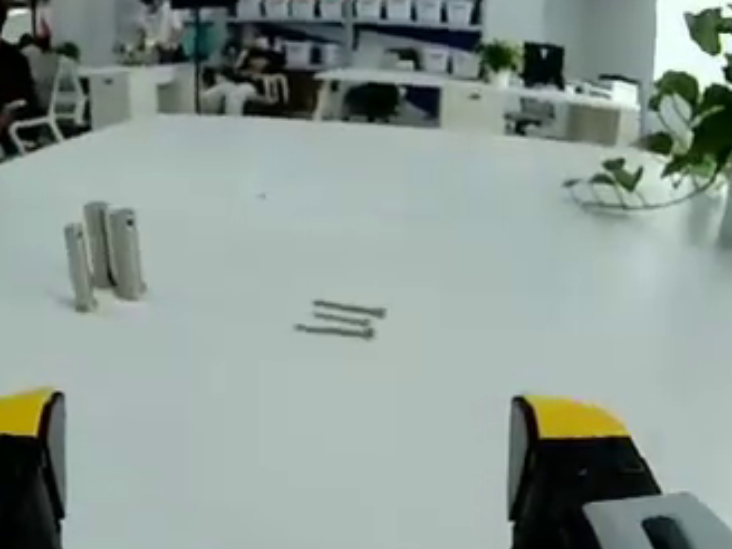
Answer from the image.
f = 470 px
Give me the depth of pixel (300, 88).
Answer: 5003mm
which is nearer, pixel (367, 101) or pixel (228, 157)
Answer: pixel (228, 157)
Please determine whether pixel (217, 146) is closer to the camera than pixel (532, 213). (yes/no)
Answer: no
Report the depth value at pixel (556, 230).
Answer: 519mm
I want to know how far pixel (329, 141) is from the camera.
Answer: 866mm
